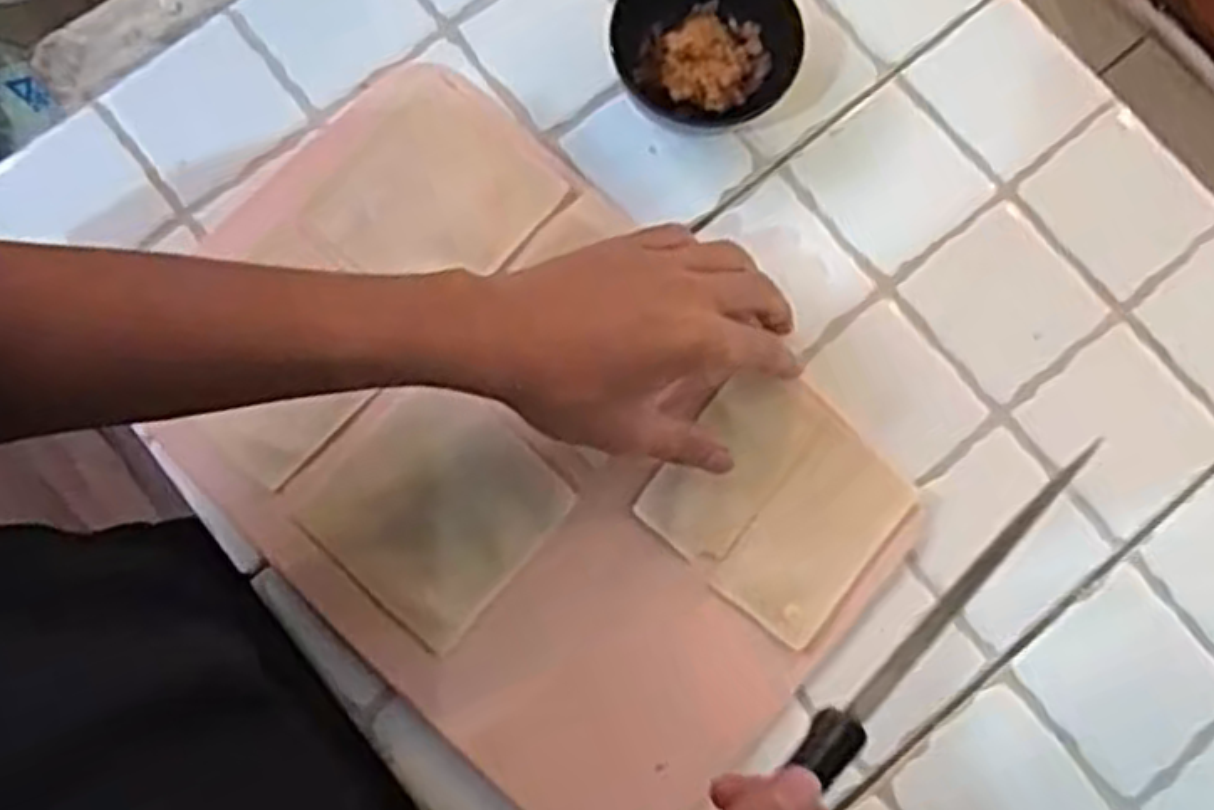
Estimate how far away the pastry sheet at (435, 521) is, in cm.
52.7
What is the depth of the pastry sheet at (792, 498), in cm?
52.9
